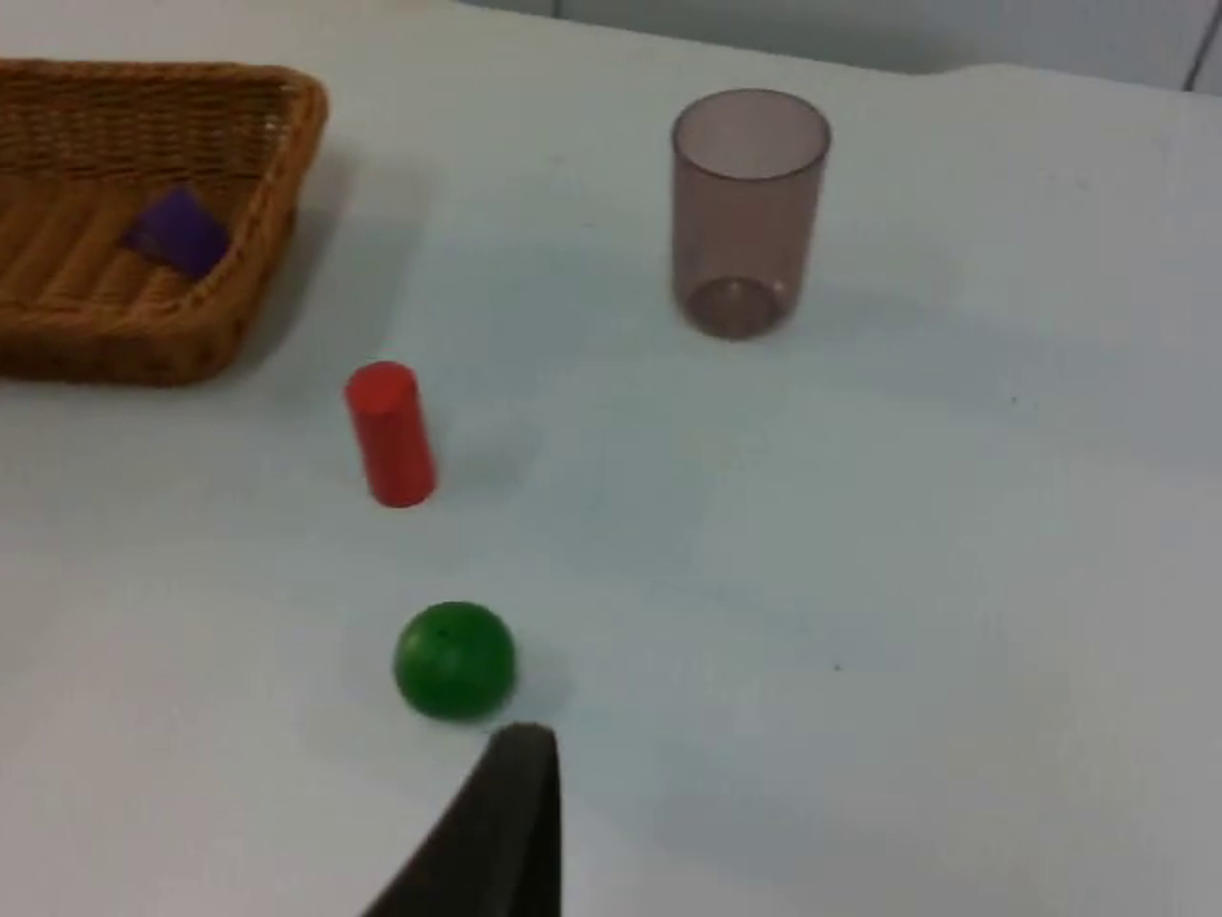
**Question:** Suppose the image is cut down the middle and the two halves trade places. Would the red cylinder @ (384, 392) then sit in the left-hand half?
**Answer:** No

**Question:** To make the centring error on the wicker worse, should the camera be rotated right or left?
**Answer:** Right

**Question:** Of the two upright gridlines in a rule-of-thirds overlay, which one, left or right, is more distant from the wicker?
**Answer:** Right

